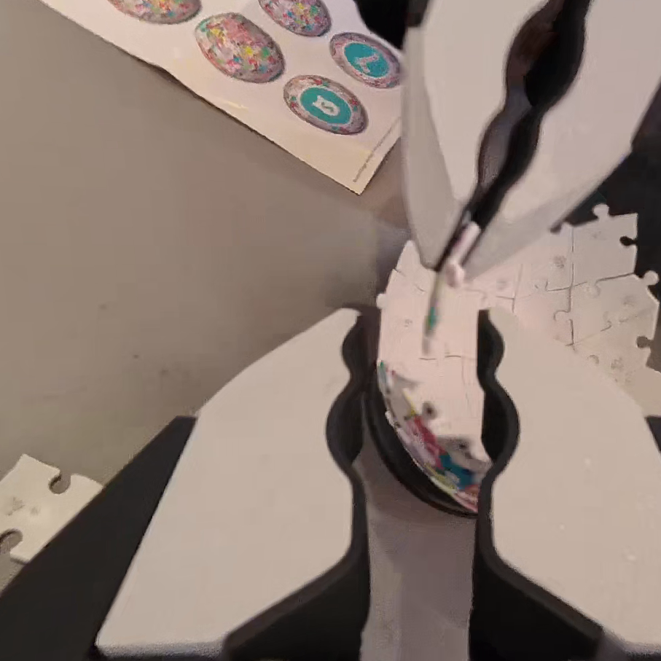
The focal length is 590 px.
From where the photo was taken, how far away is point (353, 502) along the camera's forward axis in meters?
0.08

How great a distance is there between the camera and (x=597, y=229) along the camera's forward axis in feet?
0.75

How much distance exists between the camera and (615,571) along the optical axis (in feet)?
0.21

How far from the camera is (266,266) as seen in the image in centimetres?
26.0
